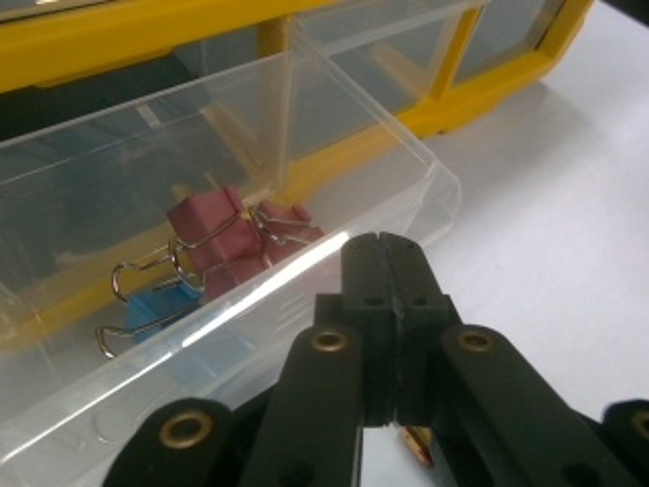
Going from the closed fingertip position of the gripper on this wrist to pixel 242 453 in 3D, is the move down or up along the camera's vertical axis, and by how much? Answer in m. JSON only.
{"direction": "down", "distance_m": 0.022}

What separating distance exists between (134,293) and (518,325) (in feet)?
0.593

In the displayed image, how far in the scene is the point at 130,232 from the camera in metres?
0.188

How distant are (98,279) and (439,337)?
0.545ft

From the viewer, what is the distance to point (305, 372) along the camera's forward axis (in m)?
0.065

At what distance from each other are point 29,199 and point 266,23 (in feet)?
0.328

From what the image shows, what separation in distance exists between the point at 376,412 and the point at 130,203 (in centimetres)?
14.0

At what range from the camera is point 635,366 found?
0.214 meters

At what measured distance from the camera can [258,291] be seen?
109 millimetres

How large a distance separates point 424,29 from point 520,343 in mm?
164

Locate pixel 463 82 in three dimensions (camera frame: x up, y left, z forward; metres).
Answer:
(0.106, -0.091, 0.286)

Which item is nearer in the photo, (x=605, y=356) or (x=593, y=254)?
(x=605, y=356)

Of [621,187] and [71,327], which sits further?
[621,187]

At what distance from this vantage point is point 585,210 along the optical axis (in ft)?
0.889

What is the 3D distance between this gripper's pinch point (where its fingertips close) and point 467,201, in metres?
0.167

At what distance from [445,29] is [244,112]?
12.3 cm

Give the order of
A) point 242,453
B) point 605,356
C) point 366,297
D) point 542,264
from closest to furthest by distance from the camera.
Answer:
1. point 242,453
2. point 366,297
3. point 605,356
4. point 542,264

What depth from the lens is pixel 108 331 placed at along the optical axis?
0.606 feet

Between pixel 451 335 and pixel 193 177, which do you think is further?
pixel 193 177

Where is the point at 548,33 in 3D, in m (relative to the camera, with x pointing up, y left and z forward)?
(0.152, -0.163, 0.313)

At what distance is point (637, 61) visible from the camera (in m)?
0.384

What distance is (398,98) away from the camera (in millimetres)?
251

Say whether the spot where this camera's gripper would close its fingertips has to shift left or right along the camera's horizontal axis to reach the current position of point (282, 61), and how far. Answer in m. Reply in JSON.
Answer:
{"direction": "left", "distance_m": 0.028}

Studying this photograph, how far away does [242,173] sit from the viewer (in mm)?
211

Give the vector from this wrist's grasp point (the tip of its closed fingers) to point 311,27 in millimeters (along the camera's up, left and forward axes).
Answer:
(85, 17, 44)

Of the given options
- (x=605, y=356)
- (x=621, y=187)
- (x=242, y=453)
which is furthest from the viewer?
(x=621, y=187)

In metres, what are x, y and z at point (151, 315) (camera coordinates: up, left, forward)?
(-0.030, 0.071, 0.182)
